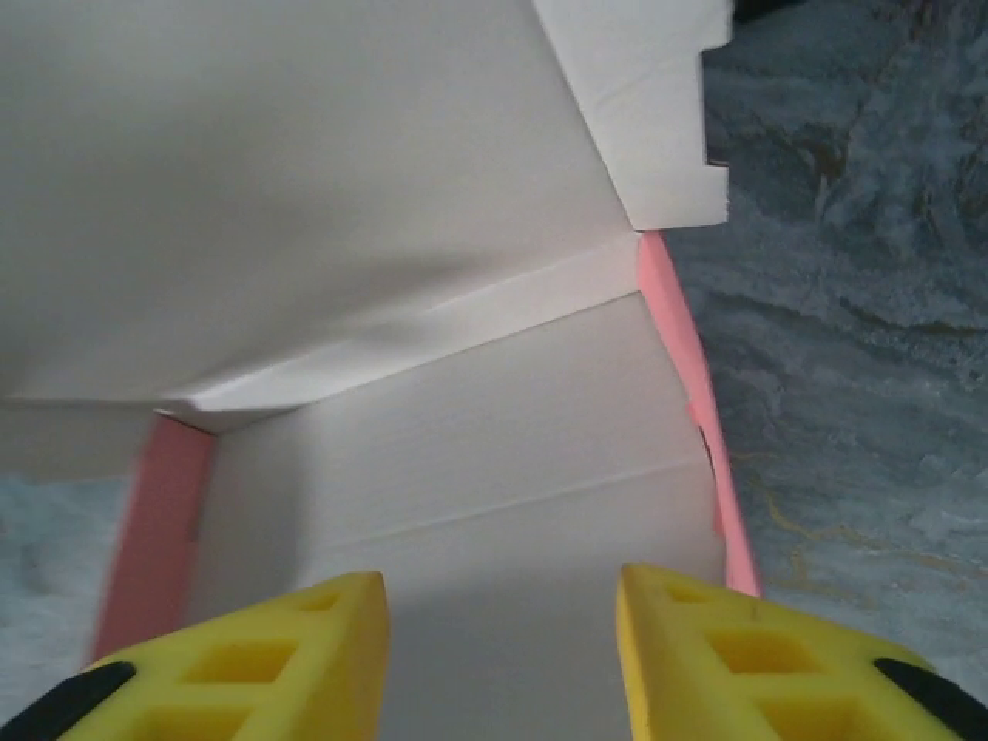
Depth-wise, along the approach, the box @ (463, 448) lies in front of the fingers by 11.1 cm.
To center on the box @ (463, 448), the arm must translate left.
